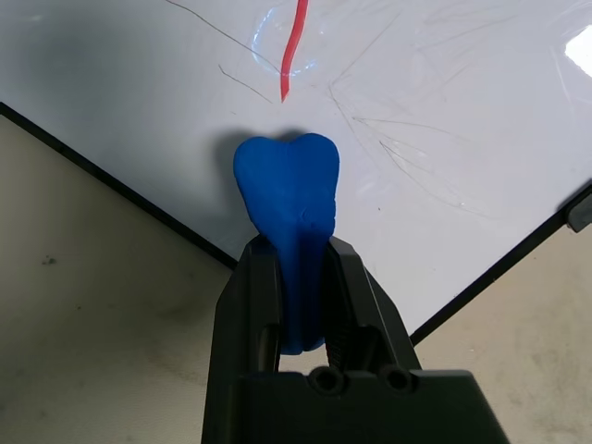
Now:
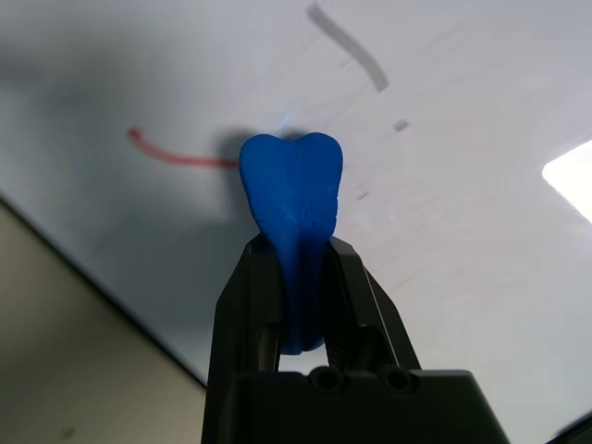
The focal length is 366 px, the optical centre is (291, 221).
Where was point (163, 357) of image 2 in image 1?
[120, 201]
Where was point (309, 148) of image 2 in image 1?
moved
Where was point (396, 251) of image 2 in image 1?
[352, 23]
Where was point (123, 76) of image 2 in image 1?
out of view
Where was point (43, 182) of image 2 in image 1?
out of view
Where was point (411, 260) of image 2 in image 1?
[371, 33]
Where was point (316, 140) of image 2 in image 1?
moved
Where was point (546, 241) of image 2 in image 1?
out of view
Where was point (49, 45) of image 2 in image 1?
out of view
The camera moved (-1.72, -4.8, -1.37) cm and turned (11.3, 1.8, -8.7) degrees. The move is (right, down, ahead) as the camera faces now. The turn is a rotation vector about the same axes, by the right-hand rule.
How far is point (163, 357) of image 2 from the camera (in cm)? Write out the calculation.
Match in image 1: (120, 201)
Lens distortion: small
Without the rotation = (120, 201) rotated by (-11.3, -1.8, 8.7) degrees = (105, 246)
Disparity in y = 246 − 357 = -111 px
Pixels from centre = 246 − 221 = 25 px
Depth = (focal length × move down − pixels from centre × move ahead) ÷ disparity = (366 × (-4.8) − 25 × (-1.37)) ÷ (-111) = (-1756.8 − (-34.25)) ÷ (-111) = -1722.55 ÷ (-111) = 15.5 cm
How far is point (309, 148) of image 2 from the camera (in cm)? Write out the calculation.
Match in image 1: it moved, so can't triangulate
Depth ≈ 11.5 cm
